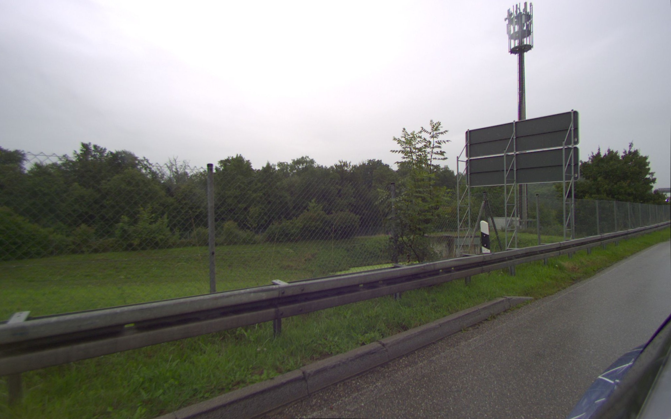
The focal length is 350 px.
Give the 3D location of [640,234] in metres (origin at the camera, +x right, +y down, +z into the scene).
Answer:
(14.76, 1.33, 16.52)

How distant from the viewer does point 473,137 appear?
16180 mm

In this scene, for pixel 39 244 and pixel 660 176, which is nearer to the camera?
pixel 660 176

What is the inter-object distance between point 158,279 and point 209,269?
18.9 ft

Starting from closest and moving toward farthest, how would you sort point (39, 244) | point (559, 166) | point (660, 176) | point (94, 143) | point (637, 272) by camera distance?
point (637, 272)
point (559, 166)
point (660, 176)
point (39, 244)
point (94, 143)

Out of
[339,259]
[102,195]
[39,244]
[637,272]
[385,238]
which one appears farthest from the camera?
[102,195]

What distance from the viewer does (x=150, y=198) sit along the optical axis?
56.6 meters

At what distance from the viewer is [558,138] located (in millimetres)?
13529

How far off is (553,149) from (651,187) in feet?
77.1

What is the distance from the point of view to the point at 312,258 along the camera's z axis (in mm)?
45498

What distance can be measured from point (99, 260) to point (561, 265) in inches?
1485

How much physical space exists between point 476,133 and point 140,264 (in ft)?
108

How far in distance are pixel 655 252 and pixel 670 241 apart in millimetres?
5112

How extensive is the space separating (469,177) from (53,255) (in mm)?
37244

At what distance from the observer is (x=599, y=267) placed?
9.22m

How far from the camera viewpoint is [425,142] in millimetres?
5699

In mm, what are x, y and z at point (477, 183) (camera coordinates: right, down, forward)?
(6999, -1020, 16592)

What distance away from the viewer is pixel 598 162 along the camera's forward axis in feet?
101

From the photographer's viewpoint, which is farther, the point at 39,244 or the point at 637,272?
the point at 39,244

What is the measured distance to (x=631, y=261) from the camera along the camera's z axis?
1013 cm

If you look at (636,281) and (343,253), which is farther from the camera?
(343,253)

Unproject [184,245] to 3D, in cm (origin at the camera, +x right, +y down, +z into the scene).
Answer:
(-1695, 442, 4016)

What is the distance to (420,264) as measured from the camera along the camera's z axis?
49.0 meters
